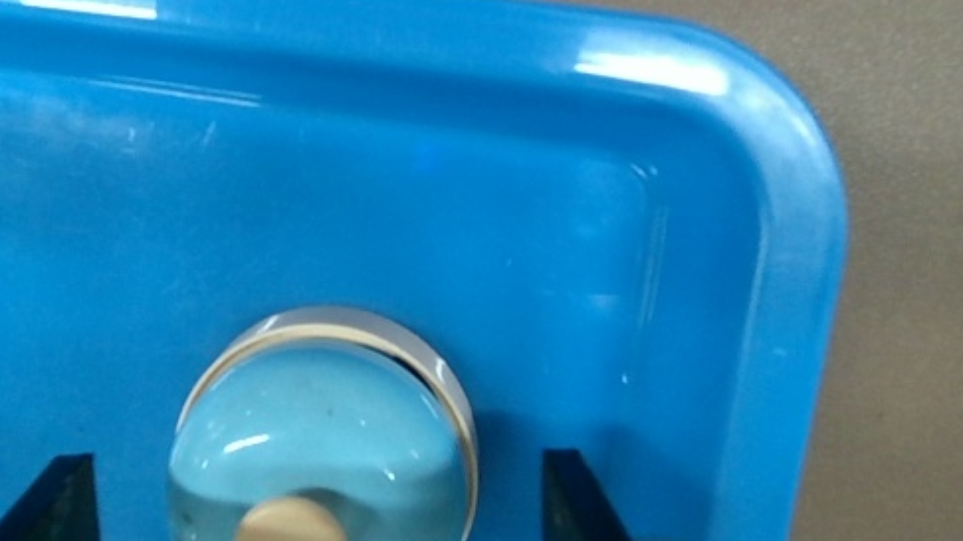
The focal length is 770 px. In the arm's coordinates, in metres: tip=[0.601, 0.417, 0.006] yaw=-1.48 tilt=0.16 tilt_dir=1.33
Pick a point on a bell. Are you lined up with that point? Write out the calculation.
Bell: at (323, 442)
Where the gripper would land: (318, 466)
Error right in the picture ≈ 0.007 m
Error up in the picture ≈ 0.017 m
Picture right, in the arm's axes = (cos(yaw), sin(yaw)) = (cos(-1.48), sin(-1.48)) = (0.091, -0.996)
Picture up, in the arm's axes = (-sin(yaw), cos(yaw)) = (0.996, 0.091)
Move = error right × picture right + error up × picture up = 0.007 × (0.091, -0.996) + 0.017 × (0.996, 0.091) = (0.018, -0.005) m
Target = tip + move = (0.601, 0.417) + (0.018, -0.005) = (0.619, 0.412) m
Length of the move = √(0.018² + (-0.005)²) = 0.019 m
Lined up (within 0.02 m)? 0.019 < 0.02, so yes
